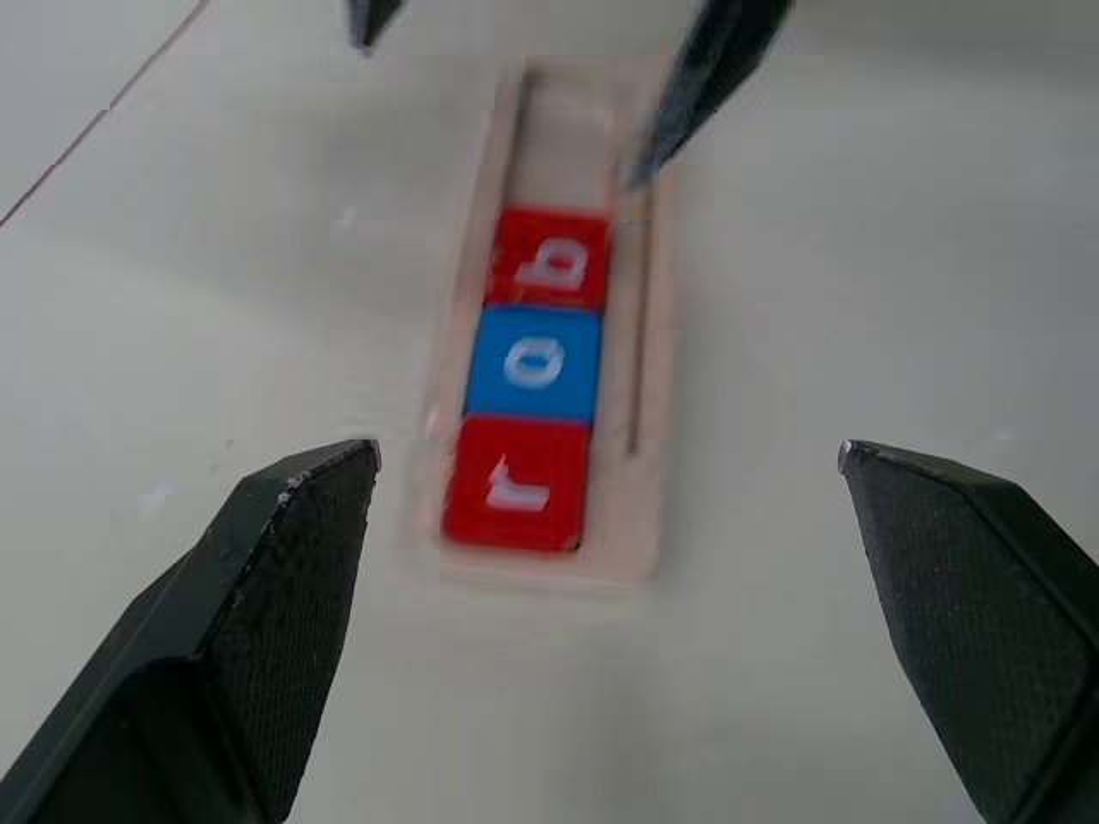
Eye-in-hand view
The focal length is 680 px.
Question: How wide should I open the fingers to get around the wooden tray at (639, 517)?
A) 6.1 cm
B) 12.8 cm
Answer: A

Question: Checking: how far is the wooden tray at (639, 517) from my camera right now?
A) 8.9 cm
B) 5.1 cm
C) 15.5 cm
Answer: C

